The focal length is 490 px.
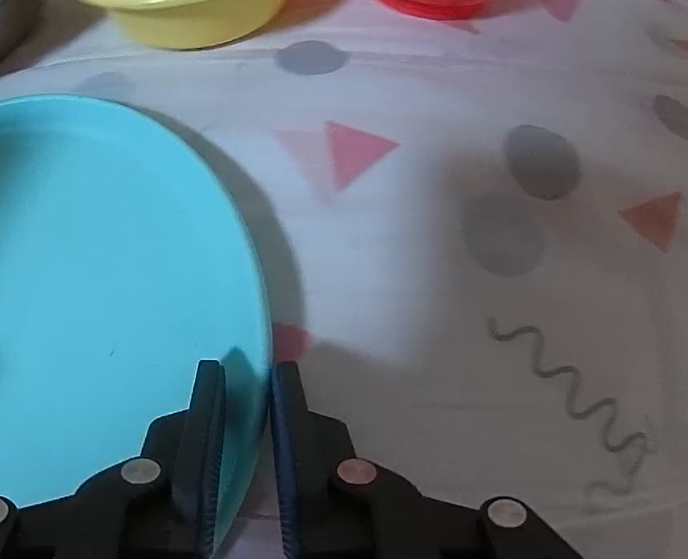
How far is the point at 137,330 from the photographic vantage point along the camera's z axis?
141mm

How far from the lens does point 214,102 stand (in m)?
0.179

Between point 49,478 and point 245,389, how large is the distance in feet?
0.223

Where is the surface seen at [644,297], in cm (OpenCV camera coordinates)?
(10.8, 0.8, 15.2)

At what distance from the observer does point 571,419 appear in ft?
0.443

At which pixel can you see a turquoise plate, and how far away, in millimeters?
[33, 310], 141 millimeters

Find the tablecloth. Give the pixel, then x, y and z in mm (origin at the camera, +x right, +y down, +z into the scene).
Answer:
[618, 246], at (101, -10, 160)

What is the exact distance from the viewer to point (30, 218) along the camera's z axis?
0.498 feet

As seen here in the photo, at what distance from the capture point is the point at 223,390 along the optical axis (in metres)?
0.110

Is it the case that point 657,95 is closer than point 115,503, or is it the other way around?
point 115,503

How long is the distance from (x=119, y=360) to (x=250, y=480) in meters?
0.054

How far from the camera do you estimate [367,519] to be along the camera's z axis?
2.92 inches

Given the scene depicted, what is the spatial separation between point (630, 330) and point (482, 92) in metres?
0.109

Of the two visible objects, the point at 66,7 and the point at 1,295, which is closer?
the point at 1,295

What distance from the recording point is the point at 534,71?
0.198 m

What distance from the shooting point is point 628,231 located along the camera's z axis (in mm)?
163

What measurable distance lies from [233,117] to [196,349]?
0.296ft

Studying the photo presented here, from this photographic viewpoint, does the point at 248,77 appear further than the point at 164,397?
Yes

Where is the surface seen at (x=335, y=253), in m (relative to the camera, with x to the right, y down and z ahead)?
(-0.003, -0.008, 0.154)
